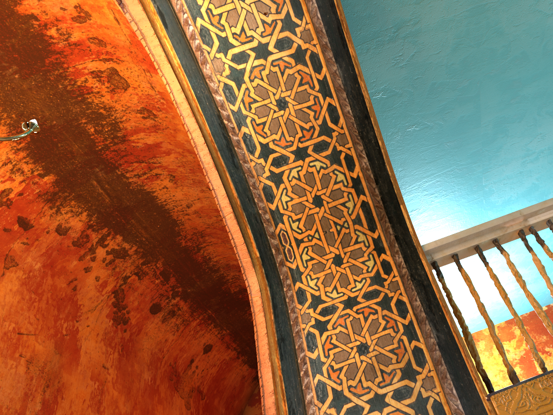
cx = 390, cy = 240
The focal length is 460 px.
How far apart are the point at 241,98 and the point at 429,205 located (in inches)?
95.2

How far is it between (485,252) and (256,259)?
3.38 m

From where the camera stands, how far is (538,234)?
3162 millimetres

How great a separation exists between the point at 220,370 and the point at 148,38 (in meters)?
5.06

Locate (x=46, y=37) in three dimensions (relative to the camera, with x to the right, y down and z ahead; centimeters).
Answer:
(-263, -155, 351)

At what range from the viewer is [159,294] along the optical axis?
17.7 ft

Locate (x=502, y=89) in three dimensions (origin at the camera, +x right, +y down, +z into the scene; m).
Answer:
(1.00, -1.34, 4.10)

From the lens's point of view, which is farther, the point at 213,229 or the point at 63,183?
the point at 213,229

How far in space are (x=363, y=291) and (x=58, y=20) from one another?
121 inches

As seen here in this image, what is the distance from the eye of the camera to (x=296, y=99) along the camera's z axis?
309cm

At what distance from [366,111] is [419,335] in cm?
156

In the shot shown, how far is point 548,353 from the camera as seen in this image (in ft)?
23.0

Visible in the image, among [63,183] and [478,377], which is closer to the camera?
[478,377]

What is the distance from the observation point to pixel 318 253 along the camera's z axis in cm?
321

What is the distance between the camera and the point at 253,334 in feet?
22.8

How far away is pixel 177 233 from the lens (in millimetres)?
5194

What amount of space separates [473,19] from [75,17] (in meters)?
2.97

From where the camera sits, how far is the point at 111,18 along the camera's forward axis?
3316 millimetres

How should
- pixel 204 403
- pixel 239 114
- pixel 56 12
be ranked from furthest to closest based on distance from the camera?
pixel 204 403
pixel 56 12
pixel 239 114

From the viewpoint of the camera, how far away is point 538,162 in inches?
193

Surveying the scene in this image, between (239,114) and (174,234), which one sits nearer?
(239,114)

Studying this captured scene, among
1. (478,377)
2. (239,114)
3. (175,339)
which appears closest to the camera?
(478,377)

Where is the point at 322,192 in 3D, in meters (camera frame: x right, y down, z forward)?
(-0.46, -0.34, 3.23)
